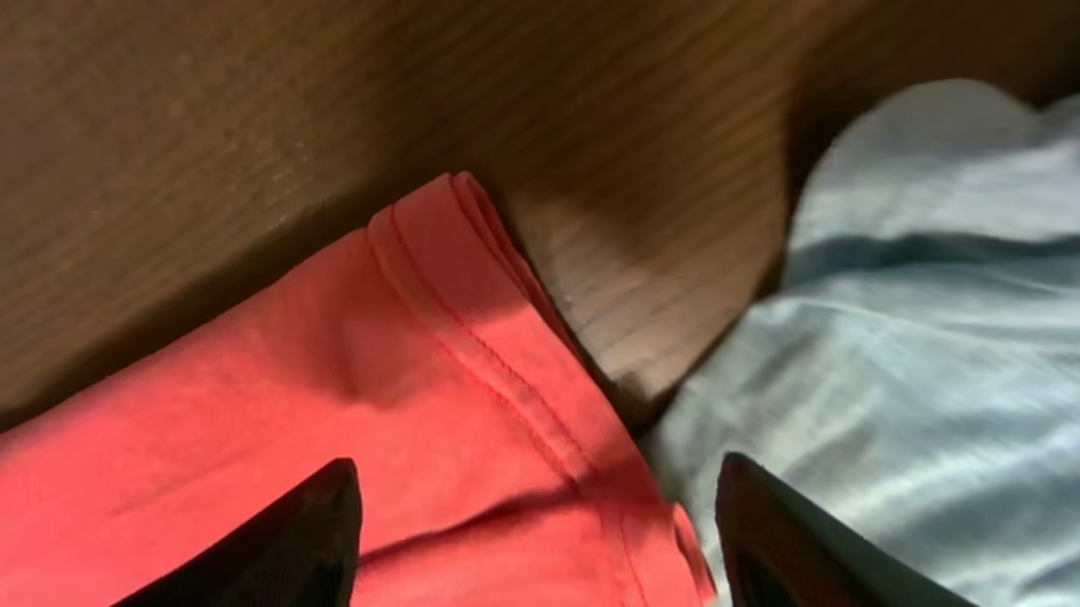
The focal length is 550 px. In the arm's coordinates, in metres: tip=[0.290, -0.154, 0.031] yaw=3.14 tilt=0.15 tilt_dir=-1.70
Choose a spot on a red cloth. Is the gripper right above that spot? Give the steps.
Red cloth: at (392, 363)
Spot straight below the gripper: (532, 405)
Offset right in the picture ≈ -0.032 m
Offset up in the picture ≈ 0.011 m
Picture right, in the arm's axes = (cos(yaw), sin(yaw)) = (cos(3.14), sin(3.14)) = (-1.000, 0.002)
Picture up, in the arm's axes = (-sin(yaw), cos(yaw)) = (-0.002, -1.000)
Move = offset right · picture right + offset up · picture up = -0.032 · (-1.000, 0.002) + 0.011 · (-0.002, -1.000) = (0.032, -0.011) m
Target = tip + move = (0.290, -0.154) + (0.032, -0.011) = (0.322, -0.165) m
Length of the move = √(0.032² + (-0.011)²) = 0.034 m
Lined up (within 0.02 m)? 0.034 ≥ 0.02, so no
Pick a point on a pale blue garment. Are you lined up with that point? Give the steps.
Pale blue garment: at (886, 381)
Spot straight below the gripper: (532, 405)
Offset right in the picture ≈ 0.083 m
Offset up in the picture ≈ 0.006 m
Picture right, in the arm's axes = (cos(yaw), sin(yaw)) = (cos(3.14), sin(3.14)) = (-1.000, 0.002)
Picture up, in the arm's axes = (-sin(yaw), cos(yaw)) = (-0.002, -1.000)
Move = offset right · picture right + offset up · picture up = 0.083 · (-1.000, 0.002) + 0.006 · (-0.002, -1.000) = (-0.083, -0.006) m
Target = tip + move = (0.290, -0.154) + (-0.083, -0.006) = (0.207, -0.160) m
Length of the move = √((-0.083)² + (-0.006)²) = 0.083 m
Lined up (within 0.02 m)? 0.083 ≥ 0.02, so no
